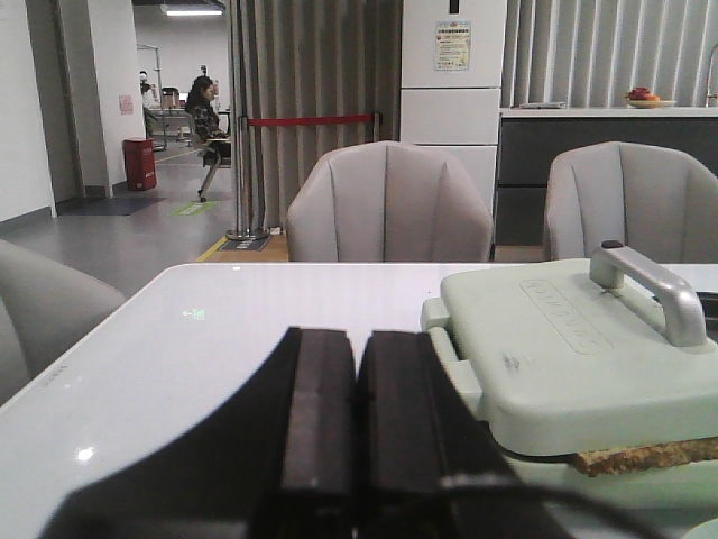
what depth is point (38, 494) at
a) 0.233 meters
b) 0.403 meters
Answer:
b)
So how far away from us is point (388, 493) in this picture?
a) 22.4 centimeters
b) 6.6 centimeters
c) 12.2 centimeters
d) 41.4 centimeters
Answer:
b)
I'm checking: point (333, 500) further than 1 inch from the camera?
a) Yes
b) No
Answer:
a)
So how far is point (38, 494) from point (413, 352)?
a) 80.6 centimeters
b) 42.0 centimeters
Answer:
b)
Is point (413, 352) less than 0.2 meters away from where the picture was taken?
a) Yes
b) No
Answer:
a)
